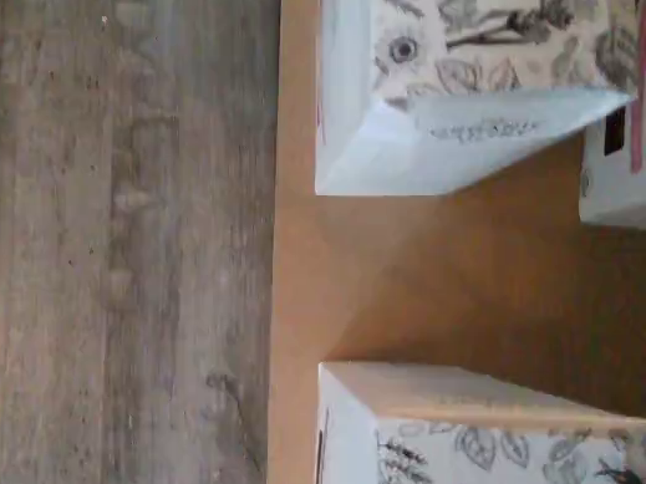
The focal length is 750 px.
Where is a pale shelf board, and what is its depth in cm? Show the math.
Location: (410, 280)
Endpoints: (275, 205), (576, 205)
Apparent size = 576 - 275 = 301 px
Physical size ≈ 14.4 cm
Depth = focal length * physical size / apparent size = 750 * 14.4 / 301 = 35.9 cm
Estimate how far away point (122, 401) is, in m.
0.422
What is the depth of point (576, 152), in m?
0.362
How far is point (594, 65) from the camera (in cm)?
17.6
